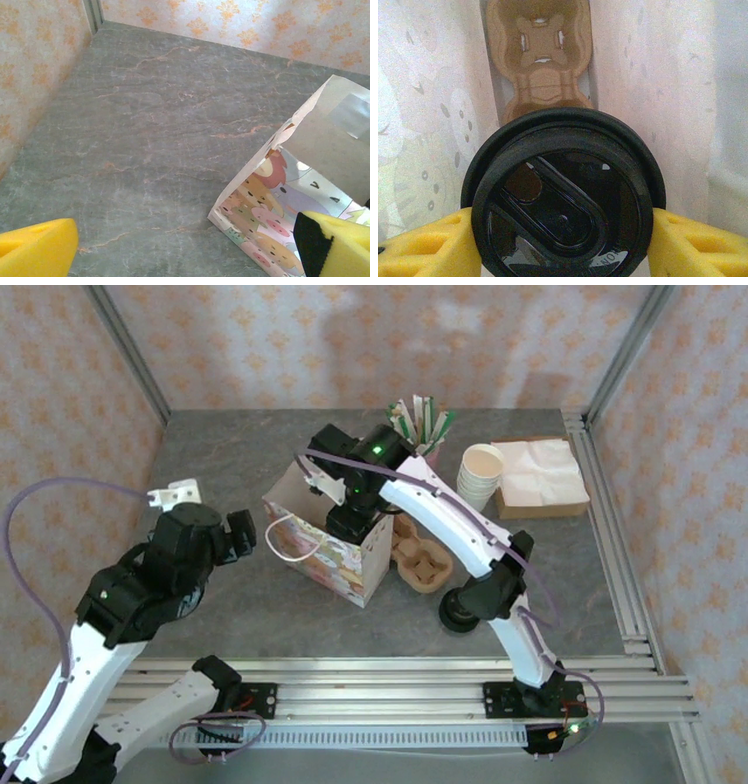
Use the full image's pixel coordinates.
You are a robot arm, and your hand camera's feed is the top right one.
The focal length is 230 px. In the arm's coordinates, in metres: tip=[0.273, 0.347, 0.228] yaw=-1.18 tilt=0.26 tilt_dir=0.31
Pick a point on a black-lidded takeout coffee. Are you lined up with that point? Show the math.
Black-lidded takeout coffee: at (563, 202)
Spot straight below the gripper: (566, 221)
Gap right in the image ≈ -0.001 m
Gap up in the image ≈ 0.011 m
Image right, in the arm's axes = (cos(yaw), sin(yaw)) = (cos(-1.18), sin(-1.18)) = (0.381, -0.925)
Image up, in the arm's axes = (-sin(yaw), cos(yaw)) = (0.925, 0.381)
Move = gap right * image right + gap up * image up = -0.001 * (0.381, -0.925) + 0.011 * (0.925, 0.381) = (0.010, 0.005) m
New position = tip + move = (0.273, 0.347) + (0.010, 0.005) = (0.283, 0.352) m
Length of the move = sqrt(0.010^2 + 0.005^2) = 0.011 m
Lined up (within 0.02 m)? 0.011 < 0.02, so yes
